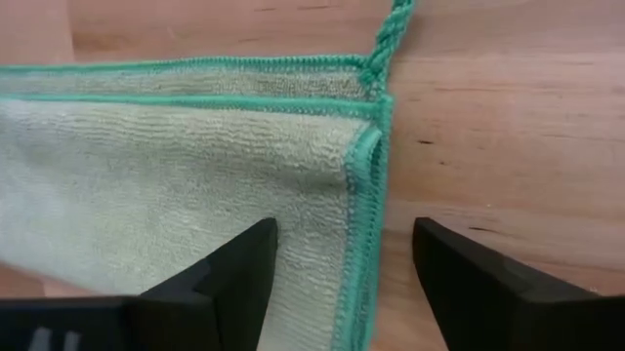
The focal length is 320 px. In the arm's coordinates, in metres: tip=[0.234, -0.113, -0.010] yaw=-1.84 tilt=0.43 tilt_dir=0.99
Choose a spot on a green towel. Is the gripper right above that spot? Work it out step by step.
Green towel: at (161, 151)
Where the gripper would land: (347, 231)
Gap right in the picture ≈ -0.077 m
Gap up in the picture ≈ 0.024 m
Picture right, in the arm's axes = (cos(yaw), sin(yaw)) = (cos(-1.84), sin(-1.84)) = (-0.266, -0.964)
Picture up, in the arm's axes = (-sin(yaw), cos(yaw)) = (0.964, -0.266)
Move = gap right × picture right + gap up × picture up = -0.077 × (-0.266, -0.964) + 0.024 × (0.964, -0.266) = (0.044, 0.068) m
New position = tip + move = (0.234, -0.113) + (0.044, 0.068) = (0.278, -0.045) m
Length of the move = √(0.044² + 0.068²) = 0.081 m
Lined up (within 0.02 m)? 0.081 ≥ 0.02, so no
